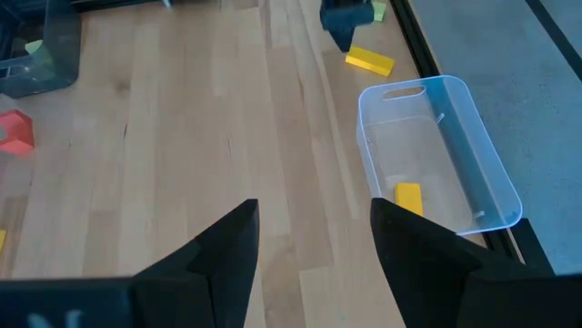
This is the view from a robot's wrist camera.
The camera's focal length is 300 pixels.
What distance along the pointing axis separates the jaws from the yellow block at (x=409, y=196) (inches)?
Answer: I'd say 10 in.
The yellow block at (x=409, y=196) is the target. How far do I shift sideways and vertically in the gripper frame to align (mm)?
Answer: Shift 144 mm to the right and 118 mm down.
